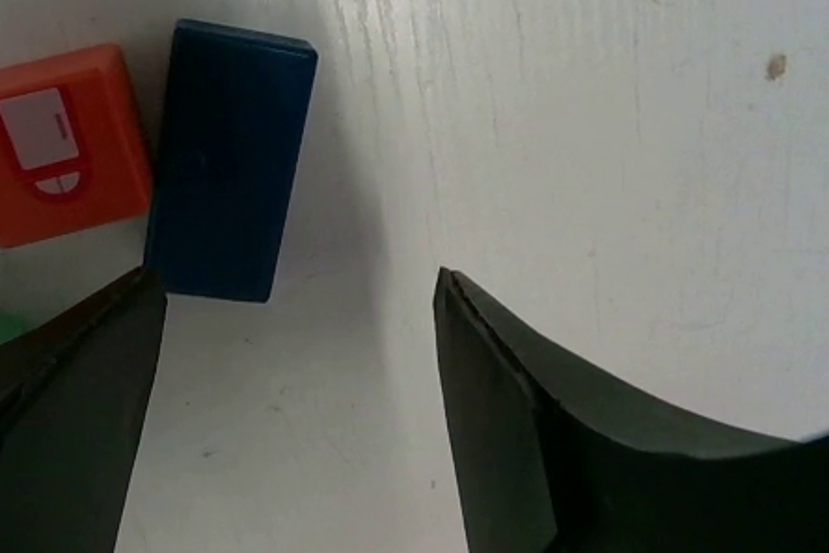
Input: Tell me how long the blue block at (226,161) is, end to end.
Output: 6.0 cm
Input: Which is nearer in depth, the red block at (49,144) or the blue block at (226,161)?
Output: the red block
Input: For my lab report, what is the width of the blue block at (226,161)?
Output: 2.9 cm
